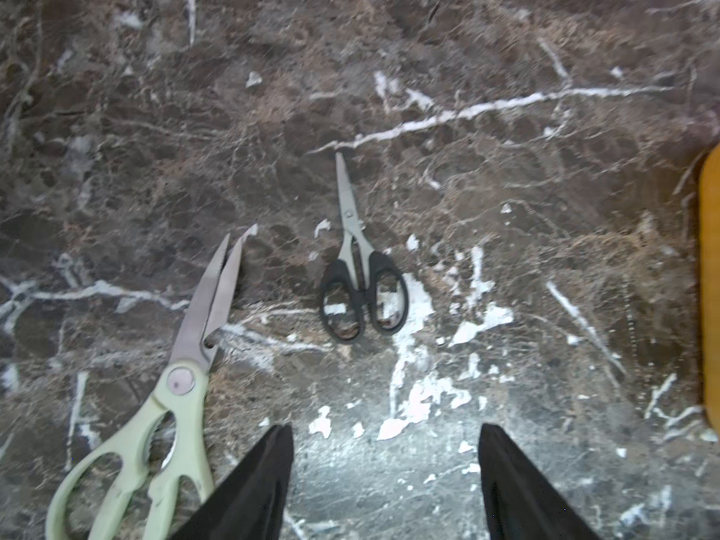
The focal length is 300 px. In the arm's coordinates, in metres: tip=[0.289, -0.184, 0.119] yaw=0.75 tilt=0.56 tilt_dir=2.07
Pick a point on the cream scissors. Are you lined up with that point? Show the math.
Cream scissors: at (177, 396)
Going straight down, the gripper lands at: (361, 363)
Gap right in the picture ≈ -0.108 m
Gap up in the picture ≈ -0.013 m
Picture right, in the arm's axes = (cos(yaw), sin(yaw)) = (cos(0.75), sin(0.75)) = (0.732, 0.682)
Picture up, in the arm's axes = (-sin(yaw), cos(yaw)) = (-0.682, 0.732)
Move = gap right * picture right + gap up * picture up = -0.108 * (0.732, 0.682) + (-0.013) * (-0.682, 0.732) = (-0.070, -0.083) m
New position = tip + move = (0.289, -0.184) + (-0.070, -0.083) = (0.219, -0.267) m
Length of the move = sqrt((-0.070)^2 + (-0.083)^2) = 0.109 m
Lined up (within 0.02 m)? 0.109 >= 0.02, so no
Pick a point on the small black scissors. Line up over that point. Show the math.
Small black scissors: at (384, 297)
Going straight down, the gripper lands at: (361, 363)
Gap right in the picture ≈ 0.016 m
Gap up in the picture ≈ 0.040 m
Picture right, in the arm's axes = (cos(yaw), sin(yaw)) = (cos(0.75), sin(0.75)) = (0.732, 0.682)
Picture up, in the arm's axes = (-sin(yaw), cos(yaw)) = (-0.682, 0.732)
Move = gap right * picture right + gap up * picture up = 0.016 * (0.732, 0.682) + 0.040 * (-0.682, 0.732) = (-0.016, 0.040) m
New position = tip + move = (0.289, -0.184) + (-0.016, 0.040) = (0.273, -0.144) m
Length of the move = sqrt((-0.016)^2 + 0.040^2) = 0.043 m
Lined up already (within 0.02 m)? 0.043 >= 0.02, so no
